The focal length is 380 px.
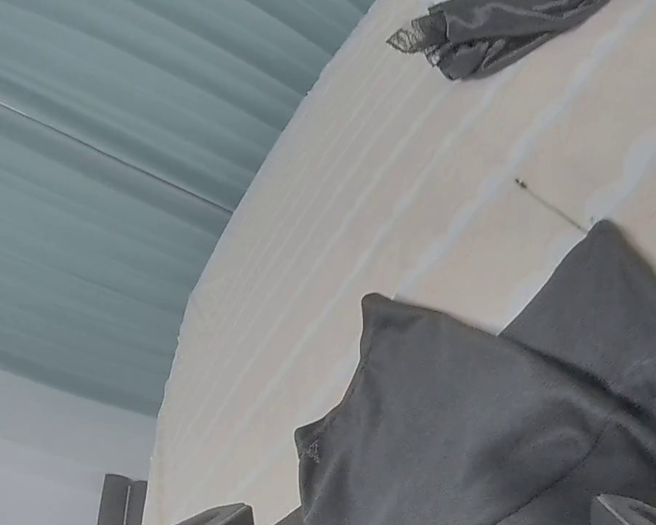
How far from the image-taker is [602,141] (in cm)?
15.1

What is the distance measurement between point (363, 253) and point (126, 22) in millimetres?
1604

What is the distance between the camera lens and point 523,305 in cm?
15.4

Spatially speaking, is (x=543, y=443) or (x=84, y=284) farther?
(x=84, y=284)

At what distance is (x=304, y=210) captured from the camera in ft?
1.77

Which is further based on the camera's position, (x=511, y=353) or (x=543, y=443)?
(x=511, y=353)

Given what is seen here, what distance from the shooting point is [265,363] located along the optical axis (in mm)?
426

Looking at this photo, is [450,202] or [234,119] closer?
[450,202]

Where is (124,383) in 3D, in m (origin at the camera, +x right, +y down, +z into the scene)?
(-1.357, 0.732, 2.300)

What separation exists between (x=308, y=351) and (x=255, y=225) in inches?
22.31

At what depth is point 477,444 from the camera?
0.423 feet

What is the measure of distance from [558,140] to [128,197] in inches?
72.97

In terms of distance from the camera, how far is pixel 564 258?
0.13m

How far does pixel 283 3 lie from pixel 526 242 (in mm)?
1548

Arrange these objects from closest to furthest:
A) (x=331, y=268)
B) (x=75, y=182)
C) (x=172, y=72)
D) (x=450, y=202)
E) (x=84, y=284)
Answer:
(x=450, y=202) → (x=331, y=268) → (x=172, y=72) → (x=75, y=182) → (x=84, y=284)

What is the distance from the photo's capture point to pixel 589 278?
0.12 metres

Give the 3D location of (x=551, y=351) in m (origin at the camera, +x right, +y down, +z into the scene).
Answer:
(0.083, 0.032, 0.121)

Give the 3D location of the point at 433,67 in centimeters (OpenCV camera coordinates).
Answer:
(10.4, -21.1, 37.5)

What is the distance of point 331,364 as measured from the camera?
0.29m

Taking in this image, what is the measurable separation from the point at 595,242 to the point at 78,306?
93.48 inches

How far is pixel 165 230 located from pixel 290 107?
0.81 meters

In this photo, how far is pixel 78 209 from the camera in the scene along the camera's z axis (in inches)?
66.57

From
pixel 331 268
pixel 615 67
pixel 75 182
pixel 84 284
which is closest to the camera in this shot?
pixel 615 67
